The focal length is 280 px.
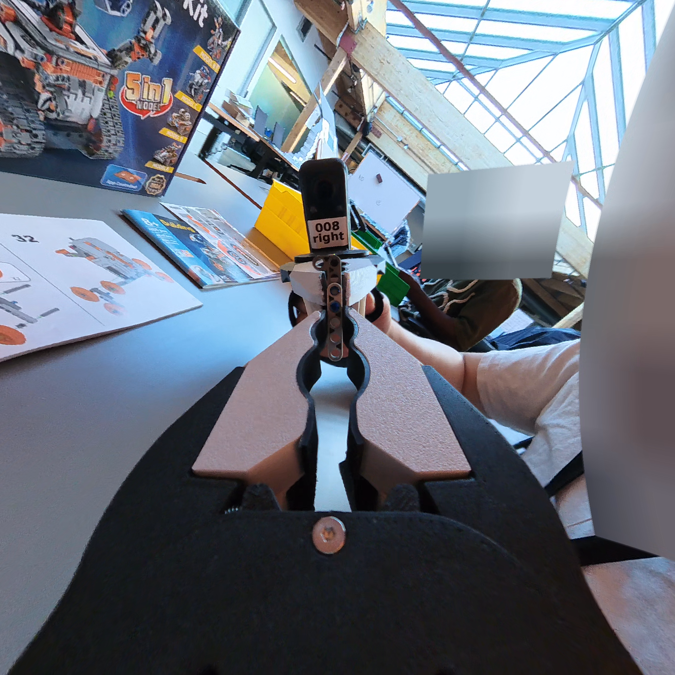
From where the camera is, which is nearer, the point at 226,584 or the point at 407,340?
the point at 226,584

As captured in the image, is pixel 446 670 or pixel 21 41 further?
pixel 21 41

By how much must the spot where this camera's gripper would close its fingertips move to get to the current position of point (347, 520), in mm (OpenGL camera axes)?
(2, -48, 101)

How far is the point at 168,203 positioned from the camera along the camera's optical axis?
0.41m

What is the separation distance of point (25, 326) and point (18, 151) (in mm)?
195

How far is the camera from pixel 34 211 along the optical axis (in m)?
0.23

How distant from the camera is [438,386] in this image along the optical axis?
8.7cm

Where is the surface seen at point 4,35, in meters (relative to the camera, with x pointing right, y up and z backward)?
(-0.221, 0.201, -0.188)

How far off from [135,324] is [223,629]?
22.3 centimetres

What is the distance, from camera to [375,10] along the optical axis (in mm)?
4898

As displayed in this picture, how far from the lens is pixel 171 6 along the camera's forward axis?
254 mm

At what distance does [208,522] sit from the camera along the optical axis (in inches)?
2.05

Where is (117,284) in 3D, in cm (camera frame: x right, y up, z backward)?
(-17.7, 4.3, -22.9)

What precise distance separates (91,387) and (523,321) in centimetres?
393.4

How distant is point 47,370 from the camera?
0.15 metres

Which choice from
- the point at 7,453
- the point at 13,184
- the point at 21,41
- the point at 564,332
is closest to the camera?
the point at 7,453

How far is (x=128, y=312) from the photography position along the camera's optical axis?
8.45 inches

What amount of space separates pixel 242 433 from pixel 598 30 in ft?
26.34

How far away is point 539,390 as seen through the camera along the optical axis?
1.183 feet

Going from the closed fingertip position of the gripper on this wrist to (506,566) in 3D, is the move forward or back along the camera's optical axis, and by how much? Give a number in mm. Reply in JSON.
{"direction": "back", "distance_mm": 107}

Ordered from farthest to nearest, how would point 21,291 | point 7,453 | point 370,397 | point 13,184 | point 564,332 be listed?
1. point 564,332
2. point 13,184
3. point 21,291
4. point 7,453
5. point 370,397

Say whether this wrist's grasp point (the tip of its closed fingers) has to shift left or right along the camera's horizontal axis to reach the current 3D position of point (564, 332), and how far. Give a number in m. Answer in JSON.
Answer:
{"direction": "right", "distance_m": 0.798}

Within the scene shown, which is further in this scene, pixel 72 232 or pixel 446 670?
pixel 72 232

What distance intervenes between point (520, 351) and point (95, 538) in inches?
18.52

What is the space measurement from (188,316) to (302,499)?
18.3 cm

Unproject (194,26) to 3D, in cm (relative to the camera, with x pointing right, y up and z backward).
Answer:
(-14.1, 30.8, -28.1)

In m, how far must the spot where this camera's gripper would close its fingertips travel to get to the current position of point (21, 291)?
0.19
